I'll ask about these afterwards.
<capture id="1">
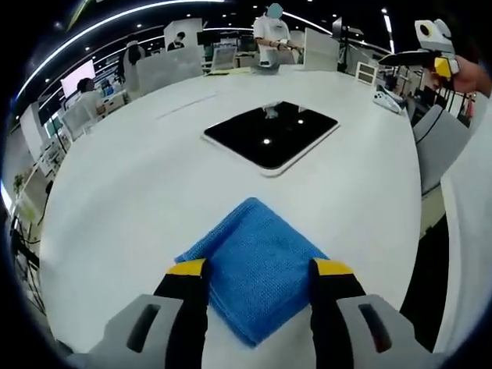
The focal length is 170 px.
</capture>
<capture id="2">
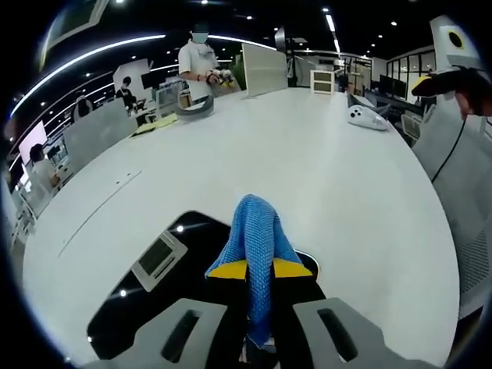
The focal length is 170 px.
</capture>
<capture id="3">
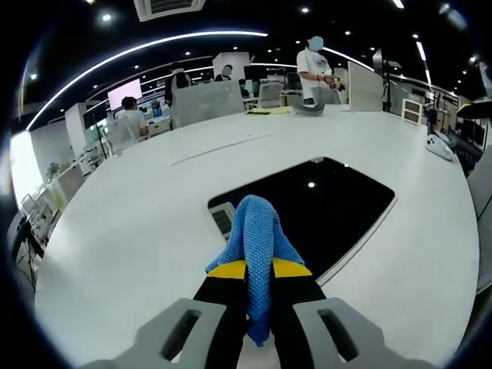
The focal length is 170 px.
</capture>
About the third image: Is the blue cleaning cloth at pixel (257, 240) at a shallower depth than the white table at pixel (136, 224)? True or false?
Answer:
true
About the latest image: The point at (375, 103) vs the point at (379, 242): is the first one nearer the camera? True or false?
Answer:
false
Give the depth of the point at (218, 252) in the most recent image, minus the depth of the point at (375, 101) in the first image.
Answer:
-32.0 centimeters
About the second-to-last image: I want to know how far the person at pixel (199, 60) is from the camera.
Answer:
110.1 centimeters
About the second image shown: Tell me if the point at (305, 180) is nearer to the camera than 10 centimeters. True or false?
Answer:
false
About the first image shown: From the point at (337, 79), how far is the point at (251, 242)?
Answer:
116.9 centimeters
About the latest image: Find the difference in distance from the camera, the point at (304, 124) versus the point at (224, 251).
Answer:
42.9 centimeters
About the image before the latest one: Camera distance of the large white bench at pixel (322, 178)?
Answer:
21.5 centimeters
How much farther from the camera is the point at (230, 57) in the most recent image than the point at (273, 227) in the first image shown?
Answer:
461.9 centimeters
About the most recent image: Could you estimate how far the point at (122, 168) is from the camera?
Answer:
44.8 centimeters
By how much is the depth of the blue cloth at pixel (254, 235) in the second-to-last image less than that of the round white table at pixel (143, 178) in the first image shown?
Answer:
10.4 centimeters
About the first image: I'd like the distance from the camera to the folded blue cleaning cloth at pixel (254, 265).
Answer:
11.6 centimeters
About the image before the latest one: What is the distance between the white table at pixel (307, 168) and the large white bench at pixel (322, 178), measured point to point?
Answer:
3.0 centimeters
